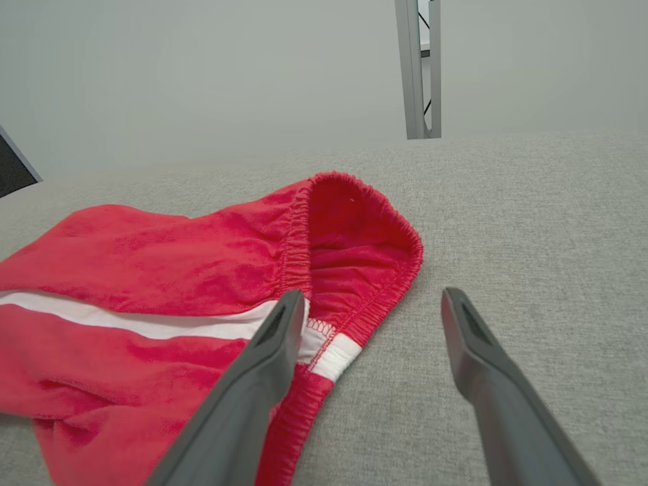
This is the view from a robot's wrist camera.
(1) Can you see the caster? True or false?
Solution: False
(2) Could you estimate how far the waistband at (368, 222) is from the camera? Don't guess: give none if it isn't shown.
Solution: Depth: 18.2cm.
